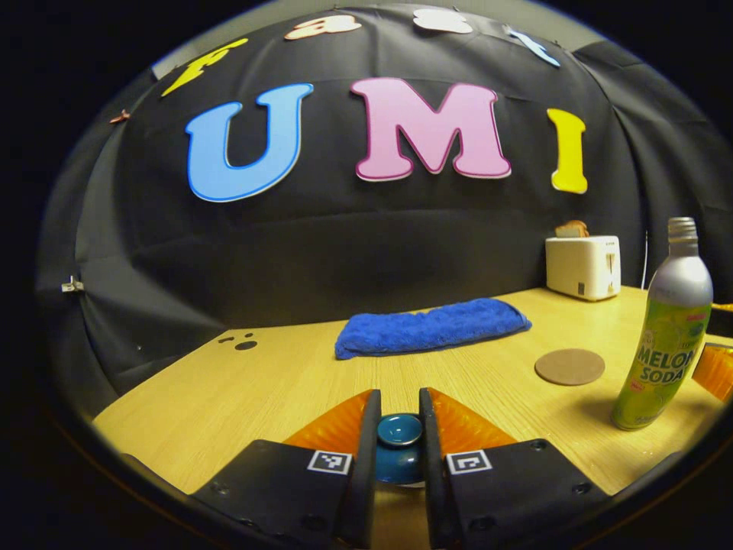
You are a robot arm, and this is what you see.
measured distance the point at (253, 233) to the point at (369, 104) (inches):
16.2
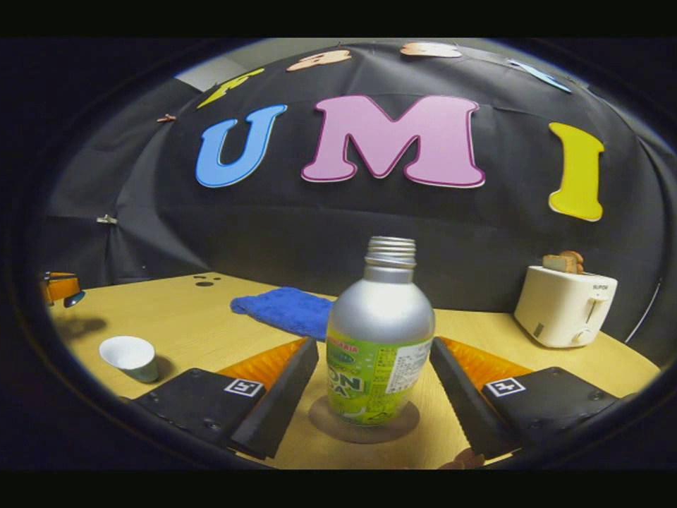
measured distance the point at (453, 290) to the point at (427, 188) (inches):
10.4
